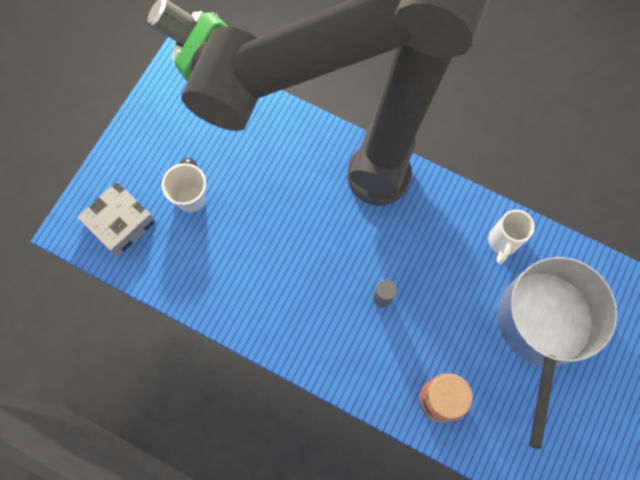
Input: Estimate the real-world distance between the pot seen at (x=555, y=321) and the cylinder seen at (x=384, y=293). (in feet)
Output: 1.2 feet
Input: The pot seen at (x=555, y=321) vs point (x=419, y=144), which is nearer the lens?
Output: The pot seen at (x=555, y=321)
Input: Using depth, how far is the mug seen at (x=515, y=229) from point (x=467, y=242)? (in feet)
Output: 0.3 feet
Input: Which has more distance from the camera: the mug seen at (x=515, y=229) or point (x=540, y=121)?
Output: Point (x=540, y=121)
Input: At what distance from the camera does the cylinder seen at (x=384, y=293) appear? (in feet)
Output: 4.5 feet
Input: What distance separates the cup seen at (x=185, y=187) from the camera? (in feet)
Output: 4.9 feet
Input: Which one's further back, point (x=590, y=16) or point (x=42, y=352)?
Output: Point (x=590, y=16)
